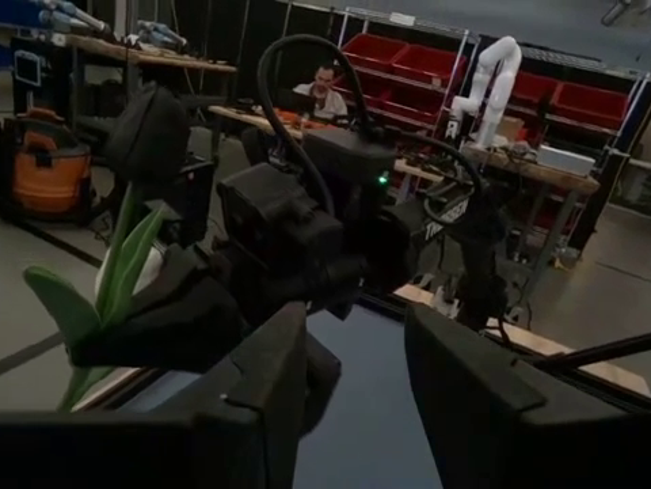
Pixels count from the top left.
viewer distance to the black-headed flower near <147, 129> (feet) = 0.7
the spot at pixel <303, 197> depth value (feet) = 0.8
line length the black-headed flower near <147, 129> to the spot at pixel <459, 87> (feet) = 13.0
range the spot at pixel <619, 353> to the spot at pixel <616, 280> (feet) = 12.6
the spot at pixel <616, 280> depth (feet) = 12.9
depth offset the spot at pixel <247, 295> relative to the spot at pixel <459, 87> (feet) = -11.4
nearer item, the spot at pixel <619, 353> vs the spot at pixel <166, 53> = spot at pixel <619, 353>
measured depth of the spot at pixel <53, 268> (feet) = 7.4
